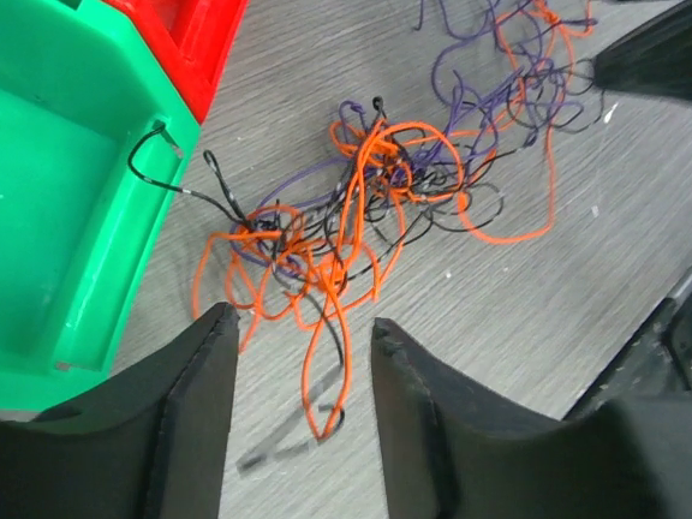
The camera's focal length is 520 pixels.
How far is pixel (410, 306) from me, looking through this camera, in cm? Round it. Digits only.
30
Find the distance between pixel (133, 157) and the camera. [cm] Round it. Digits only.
19
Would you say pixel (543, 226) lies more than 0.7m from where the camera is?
No
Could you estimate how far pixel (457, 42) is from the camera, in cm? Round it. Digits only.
35
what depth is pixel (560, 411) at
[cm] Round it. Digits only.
35
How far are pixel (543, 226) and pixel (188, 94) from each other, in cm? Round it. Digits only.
27
